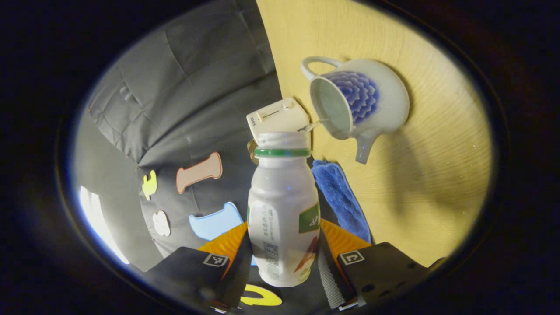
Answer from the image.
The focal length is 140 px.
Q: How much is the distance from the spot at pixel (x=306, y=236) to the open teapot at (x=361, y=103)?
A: 4.4 inches
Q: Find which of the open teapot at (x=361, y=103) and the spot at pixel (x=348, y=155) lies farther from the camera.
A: the spot at pixel (x=348, y=155)
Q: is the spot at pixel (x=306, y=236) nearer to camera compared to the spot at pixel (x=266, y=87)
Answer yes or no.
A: yes
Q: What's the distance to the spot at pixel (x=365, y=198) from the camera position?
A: 9.7 inches
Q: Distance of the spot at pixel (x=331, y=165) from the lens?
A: 13.1 inches
